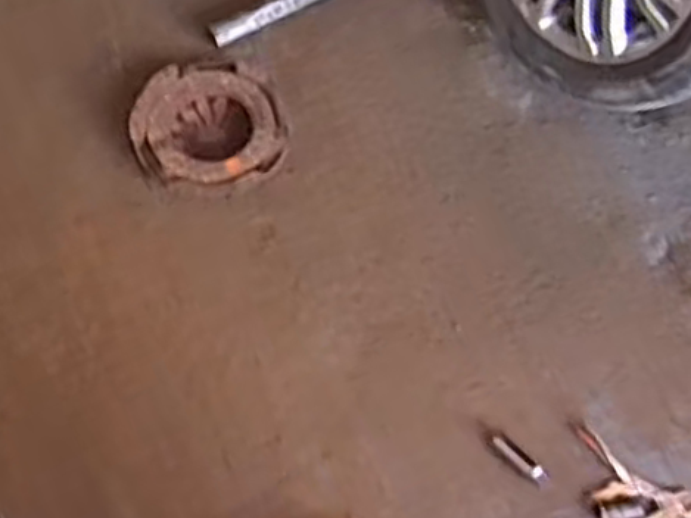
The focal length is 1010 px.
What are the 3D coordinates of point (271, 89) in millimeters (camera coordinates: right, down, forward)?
(-117, -275, 1628)

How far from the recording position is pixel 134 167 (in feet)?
5.270

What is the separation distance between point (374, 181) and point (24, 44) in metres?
0.648

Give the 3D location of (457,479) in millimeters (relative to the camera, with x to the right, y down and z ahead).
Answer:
(158, 307, 1414)

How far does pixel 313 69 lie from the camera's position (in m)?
1.746

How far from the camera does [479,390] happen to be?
58.13 inches

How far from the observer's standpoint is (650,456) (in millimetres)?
1462

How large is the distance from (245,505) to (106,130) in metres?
0.650

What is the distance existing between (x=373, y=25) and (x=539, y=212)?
43.7cm

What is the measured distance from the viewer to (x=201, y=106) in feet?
5.337

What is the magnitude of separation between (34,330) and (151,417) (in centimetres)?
22.1

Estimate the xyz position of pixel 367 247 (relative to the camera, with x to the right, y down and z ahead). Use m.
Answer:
(0.036, -0.017, 1.544)

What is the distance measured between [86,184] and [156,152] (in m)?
0.123

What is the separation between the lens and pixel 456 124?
170.6 centimetres

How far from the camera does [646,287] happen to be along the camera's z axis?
5.091ft

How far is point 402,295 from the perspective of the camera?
1.520 m

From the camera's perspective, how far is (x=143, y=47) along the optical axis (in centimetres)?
171.5
